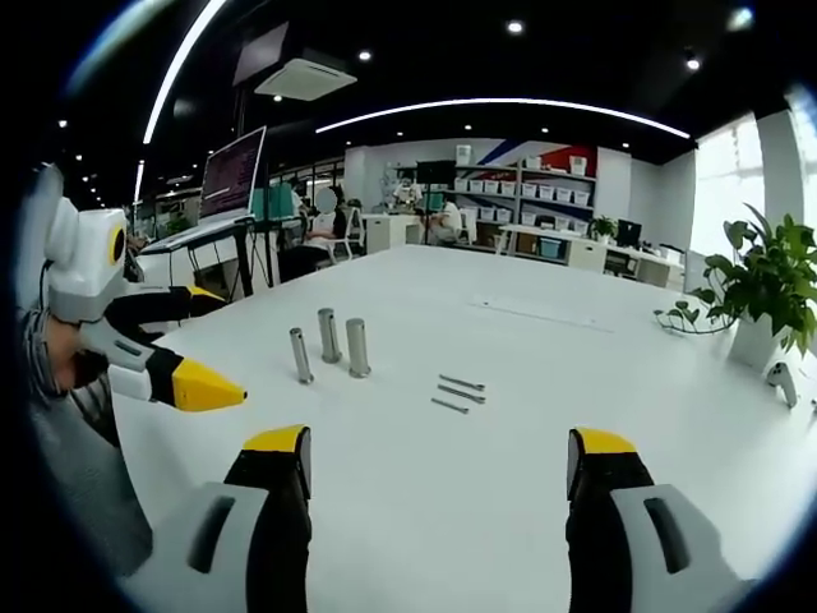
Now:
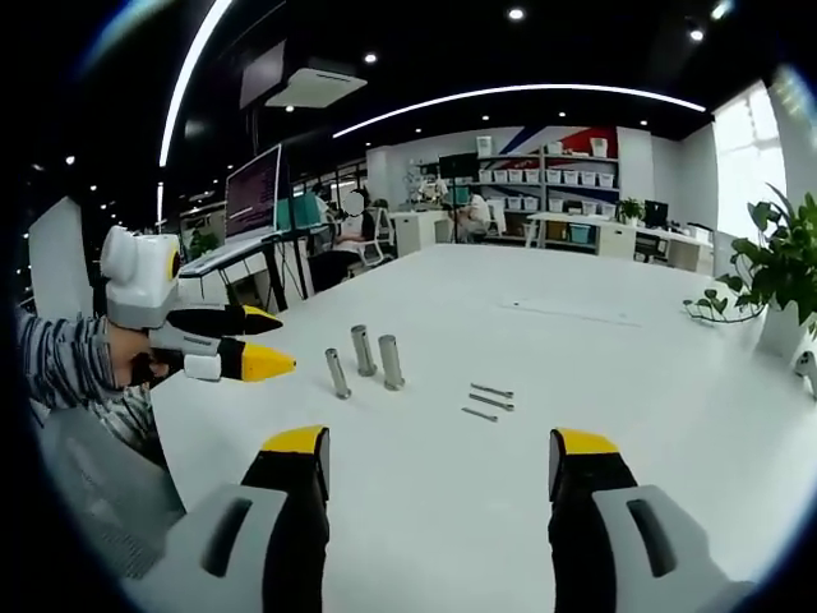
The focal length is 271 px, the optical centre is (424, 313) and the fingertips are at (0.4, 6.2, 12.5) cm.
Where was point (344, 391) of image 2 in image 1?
[306, 376]
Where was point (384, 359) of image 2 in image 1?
[351, 345]
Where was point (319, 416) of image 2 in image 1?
[283, 404]
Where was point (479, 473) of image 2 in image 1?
[451, 465]
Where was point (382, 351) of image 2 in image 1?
[349, 337]
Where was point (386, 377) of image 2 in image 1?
[351, 364]
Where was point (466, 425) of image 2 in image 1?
[435, 416]
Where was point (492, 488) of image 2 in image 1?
[466, 481]
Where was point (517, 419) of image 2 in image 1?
[489, 412]
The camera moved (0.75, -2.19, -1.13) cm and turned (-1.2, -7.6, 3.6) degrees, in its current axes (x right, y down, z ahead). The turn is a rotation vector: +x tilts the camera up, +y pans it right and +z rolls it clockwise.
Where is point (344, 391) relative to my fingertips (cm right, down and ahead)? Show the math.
Same point in image 1: (306, 376)
Lens distortion: small
Corrected for the turn = (306, 376) rotated by (1.2, 7.6, -3.6) degrees = (351, 373)
Shift in y = 373 - 391 = -18 px
Pixels from centre = 373 - 313 = 60 px
Depth = (focal length * move down - pixels from centre * move ahead) / shift = (271 * (-2.19) - 60 * (-1.13)) / (-18) = (-593.49 - (-67.8)) / (-18) = -525.69 / (-18) = 29.2 cm
Right of the camera: about -9.3 cm
Down from the camera: about 9.0 cm
Offset = (right, down, depth) - fingertips = (-9.3, 9.0, 29.2) - (0.4, 6.2, 12.5) = (-9.7, 2.8, 16.7) cm
Between the fingers? no
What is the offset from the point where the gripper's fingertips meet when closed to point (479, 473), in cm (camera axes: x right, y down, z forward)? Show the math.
Same point in image 1: (451, 465)
Lens distortion: too large to triangulate
Depth by eye: about 19.5 cm
Right of the camera: about 4.6 cm
Down from the camera: about 13.4 cm
Offset = (right, down, depth) - fingertips = (4.6, 13.4, 19.5) - (0.4, 6.2, 12.5) = (4.2, 7.2, 7.0) cm
Between the fingers? no
